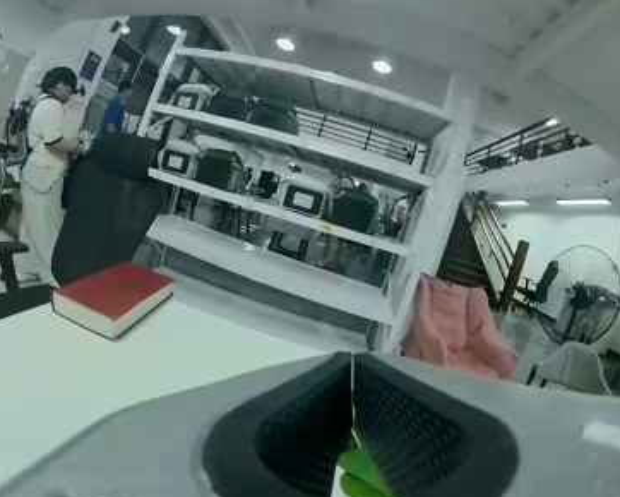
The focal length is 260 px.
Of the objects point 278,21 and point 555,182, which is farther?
point 555,182

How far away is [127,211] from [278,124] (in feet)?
3.300

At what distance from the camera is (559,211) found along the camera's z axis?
12.336 feet

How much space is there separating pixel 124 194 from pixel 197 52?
1180 millimetres

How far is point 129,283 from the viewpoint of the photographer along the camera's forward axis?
60.1 centimetres

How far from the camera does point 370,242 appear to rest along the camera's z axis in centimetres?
140.3

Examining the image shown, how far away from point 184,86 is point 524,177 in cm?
577.2

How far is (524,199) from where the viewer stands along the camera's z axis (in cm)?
459.6

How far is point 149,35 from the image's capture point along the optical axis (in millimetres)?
4163

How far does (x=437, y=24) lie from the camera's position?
159.3 cm

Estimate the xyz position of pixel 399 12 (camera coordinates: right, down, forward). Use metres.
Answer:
(0.708, -2.044, 1.629)

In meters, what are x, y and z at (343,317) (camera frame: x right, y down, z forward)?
(0.274, 0.593, 2.158)

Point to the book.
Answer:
(113, 300)

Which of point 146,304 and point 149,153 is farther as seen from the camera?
point 149,153

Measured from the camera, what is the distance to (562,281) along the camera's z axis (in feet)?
11.115

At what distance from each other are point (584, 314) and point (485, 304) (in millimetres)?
3099

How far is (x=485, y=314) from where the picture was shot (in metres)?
1.641

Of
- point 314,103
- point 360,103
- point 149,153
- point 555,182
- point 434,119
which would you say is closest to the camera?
point 149,153
